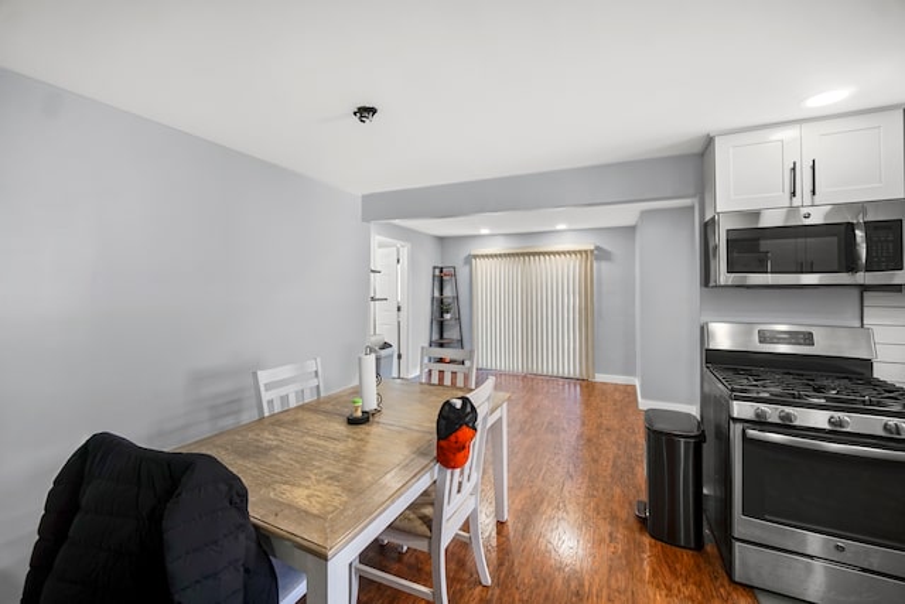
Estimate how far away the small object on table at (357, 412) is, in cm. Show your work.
Edges: (358, 396), (358, 425)
Actual size ≈ 13.8 cm
Apparent size = 425 - 396 = 29 px
Focal length ≈ 380 px
Distance = focal length · actual size / apparent size = 380 · 13.8 / 29 = 180.8 cm
